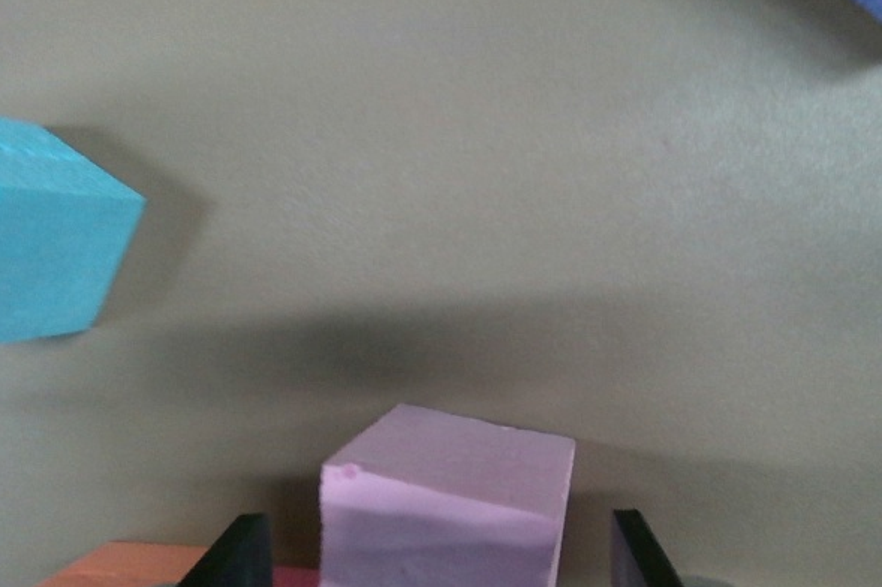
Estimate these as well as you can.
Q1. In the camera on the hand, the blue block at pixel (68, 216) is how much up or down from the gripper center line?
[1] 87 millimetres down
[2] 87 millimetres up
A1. 2

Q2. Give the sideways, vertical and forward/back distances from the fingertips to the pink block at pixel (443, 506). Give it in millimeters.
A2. 2 millimetres to the right, 15 millimetres up, 24 millimetres back

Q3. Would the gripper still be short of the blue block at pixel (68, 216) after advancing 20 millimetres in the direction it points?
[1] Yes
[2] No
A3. 1

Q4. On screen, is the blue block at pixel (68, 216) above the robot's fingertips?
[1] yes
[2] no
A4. 1

